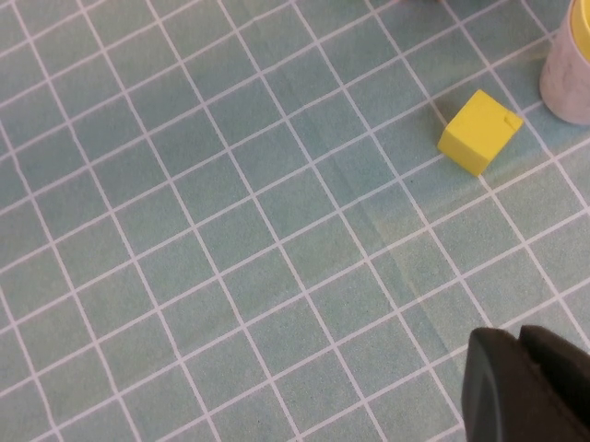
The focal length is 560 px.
Q1. Planning a pinch grasp on the loose yellow block: how wide is it, in inches? Digits only.
A1. 1.9

Q2. please estimate depth for the loose yellow block
Measure in inches. Digits only.
A2. 14.1

